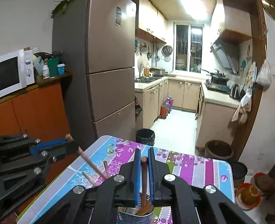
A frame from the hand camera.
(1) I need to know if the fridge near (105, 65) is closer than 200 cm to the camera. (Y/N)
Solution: Y
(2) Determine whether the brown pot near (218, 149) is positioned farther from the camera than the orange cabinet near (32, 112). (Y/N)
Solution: Y
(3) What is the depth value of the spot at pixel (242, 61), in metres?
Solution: Roughly 1.325 m.
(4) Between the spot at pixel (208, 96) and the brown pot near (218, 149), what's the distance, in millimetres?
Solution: About 697 mm.
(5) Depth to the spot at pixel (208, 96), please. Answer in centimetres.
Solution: It's roughly 148.7 cm from the lens.
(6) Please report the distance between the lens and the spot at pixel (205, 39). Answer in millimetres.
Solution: The camera is 2646 mm from the spot at pixel (205, 39).
